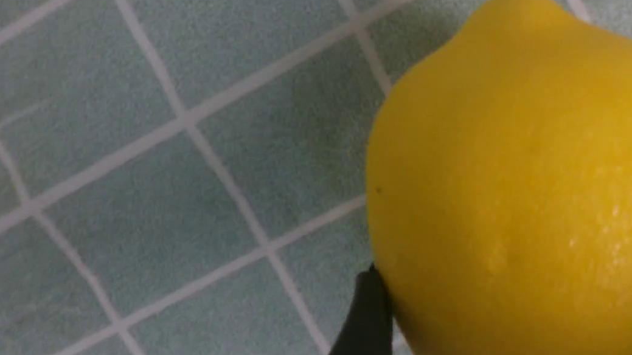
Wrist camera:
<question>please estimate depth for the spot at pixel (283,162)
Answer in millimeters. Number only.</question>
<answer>151</answer>
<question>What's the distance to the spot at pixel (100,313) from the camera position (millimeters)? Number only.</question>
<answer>164</answer>
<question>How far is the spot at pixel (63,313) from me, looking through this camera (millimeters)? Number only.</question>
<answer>165</answer>
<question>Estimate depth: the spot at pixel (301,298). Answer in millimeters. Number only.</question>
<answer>158</answer>
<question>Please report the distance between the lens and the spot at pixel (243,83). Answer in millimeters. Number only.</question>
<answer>147</answer>
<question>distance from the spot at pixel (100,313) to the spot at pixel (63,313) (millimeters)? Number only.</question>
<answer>11</answer>
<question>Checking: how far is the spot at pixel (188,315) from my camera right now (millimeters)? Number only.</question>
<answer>162</answer>
